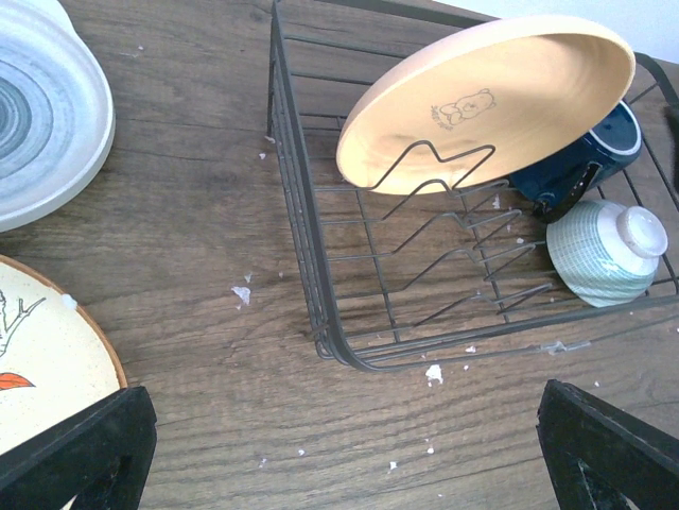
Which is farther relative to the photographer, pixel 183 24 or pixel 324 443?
pixel 183 24

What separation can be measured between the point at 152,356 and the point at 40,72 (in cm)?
22.1

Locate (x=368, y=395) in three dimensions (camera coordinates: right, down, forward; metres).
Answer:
(0.018, 0.101, 0.308)

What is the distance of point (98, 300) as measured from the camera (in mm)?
267

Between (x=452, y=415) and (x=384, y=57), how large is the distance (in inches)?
14.37

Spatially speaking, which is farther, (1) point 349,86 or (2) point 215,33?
(1) point 349,86

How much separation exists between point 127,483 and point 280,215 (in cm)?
26.5

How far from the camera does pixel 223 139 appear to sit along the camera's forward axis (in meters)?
0.342

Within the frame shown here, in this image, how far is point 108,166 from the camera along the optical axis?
30.1cm

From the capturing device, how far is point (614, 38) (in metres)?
0.222

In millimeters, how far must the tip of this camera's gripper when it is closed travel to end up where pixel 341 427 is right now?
214

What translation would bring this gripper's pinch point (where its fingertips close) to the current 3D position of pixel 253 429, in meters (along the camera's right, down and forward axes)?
(-0.060, 0.078, 0.177)

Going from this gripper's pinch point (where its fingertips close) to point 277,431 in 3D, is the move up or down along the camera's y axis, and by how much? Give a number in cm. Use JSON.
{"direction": "down", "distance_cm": 8.1}

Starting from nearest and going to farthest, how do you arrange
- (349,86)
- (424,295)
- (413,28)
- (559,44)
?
1. (559,44)
2. (424,295)
3. (349,86)
4. (413,28)

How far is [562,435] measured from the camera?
8.4 centimetres

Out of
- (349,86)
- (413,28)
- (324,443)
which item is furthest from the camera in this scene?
(413,28)

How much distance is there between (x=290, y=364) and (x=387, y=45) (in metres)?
0.362

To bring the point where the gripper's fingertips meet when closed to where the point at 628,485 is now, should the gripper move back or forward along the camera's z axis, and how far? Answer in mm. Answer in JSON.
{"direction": "back", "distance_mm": 29}

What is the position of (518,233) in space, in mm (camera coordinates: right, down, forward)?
(178, -26, 423)

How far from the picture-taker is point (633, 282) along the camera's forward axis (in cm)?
36.8

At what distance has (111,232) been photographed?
11.22 inches

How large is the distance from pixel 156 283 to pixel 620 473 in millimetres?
278

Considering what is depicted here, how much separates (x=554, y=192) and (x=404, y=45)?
0.768ft

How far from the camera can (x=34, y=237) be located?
0.267m

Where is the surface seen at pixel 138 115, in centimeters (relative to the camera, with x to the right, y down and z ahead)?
(-16.1, -11.2, 32.4)

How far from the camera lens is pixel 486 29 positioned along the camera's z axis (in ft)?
0.676
